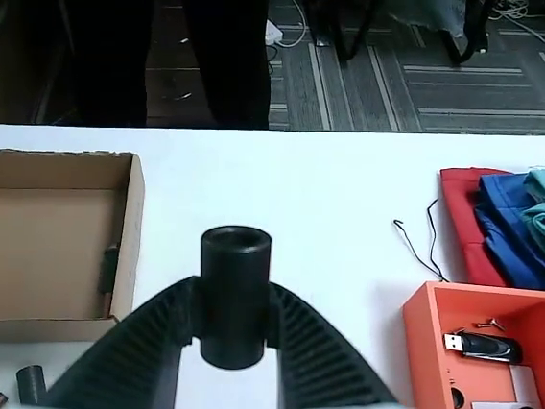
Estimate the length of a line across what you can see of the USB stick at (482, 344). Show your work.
Real span ~ 1.9 cm
Endpoints: (480, 357), (484, 334)
Apparent span = sqrt((484 - 480)**2 + (357 - 334)**2) = 23 px
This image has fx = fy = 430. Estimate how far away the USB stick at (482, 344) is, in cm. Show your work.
Depth = focal length * real span / apparent span = 430 * 1.9 / 23 = 35.5 cm
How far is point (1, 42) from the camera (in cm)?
125.3
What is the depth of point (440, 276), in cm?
38.1
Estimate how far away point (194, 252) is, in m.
0.385
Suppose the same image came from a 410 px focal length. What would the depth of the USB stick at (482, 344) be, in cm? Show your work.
Depth = focal length * real span / apparent span = 410 * 1.9 / 23 = 33.9 cm
